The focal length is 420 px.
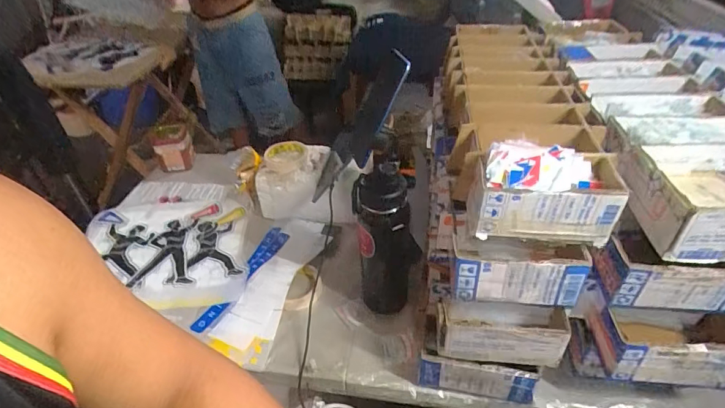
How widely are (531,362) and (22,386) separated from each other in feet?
1.72

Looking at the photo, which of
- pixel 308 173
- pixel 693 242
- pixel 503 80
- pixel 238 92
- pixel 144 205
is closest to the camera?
pixel 693 242

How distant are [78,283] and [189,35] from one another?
2.10m

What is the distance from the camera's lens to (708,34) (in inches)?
31.41

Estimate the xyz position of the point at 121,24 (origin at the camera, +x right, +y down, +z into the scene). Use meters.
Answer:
(-1.143, -0.850, 1.994)

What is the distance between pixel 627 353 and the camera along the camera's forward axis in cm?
49.6

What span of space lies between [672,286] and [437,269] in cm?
28.0

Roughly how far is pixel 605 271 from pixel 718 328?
18.2 cm

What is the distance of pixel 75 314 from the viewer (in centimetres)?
24.0

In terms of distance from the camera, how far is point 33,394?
0.648 feet

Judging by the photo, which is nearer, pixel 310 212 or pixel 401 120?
pixel 310 212

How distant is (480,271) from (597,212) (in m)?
0.14

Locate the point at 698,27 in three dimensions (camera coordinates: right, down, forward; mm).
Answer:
(661, -347, 827)

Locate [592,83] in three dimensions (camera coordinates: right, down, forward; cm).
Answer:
(37.1, -19.5, 67.9)

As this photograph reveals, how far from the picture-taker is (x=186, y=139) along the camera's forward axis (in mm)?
1117

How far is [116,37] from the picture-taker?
1986mm

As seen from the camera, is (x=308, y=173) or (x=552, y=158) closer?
(x=552, y=158)

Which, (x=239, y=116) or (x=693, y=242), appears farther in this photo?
(x=239, y=116)

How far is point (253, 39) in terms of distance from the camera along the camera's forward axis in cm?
184.4

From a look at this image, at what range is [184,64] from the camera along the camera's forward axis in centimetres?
249.1

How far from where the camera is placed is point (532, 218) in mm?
475

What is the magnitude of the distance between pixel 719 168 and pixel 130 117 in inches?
82.99

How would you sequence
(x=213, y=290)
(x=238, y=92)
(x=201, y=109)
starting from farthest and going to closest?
(x=201, y=109)
(x=238, y=92)
(x=213, y=290)
